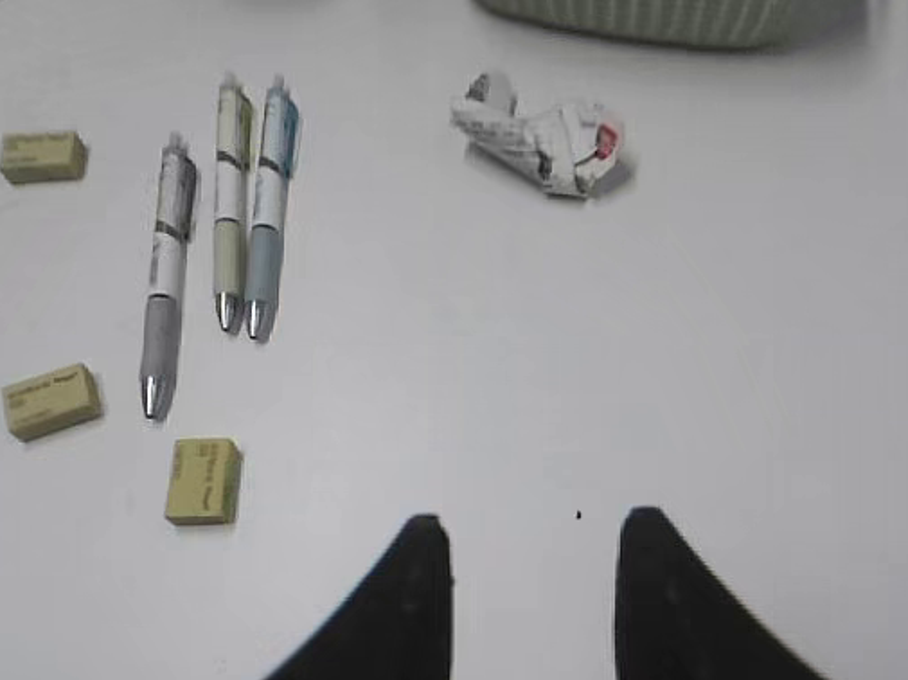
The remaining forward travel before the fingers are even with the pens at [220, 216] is twenty-eight centimetres.
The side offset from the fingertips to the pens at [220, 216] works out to thirteen centimetres to the left.
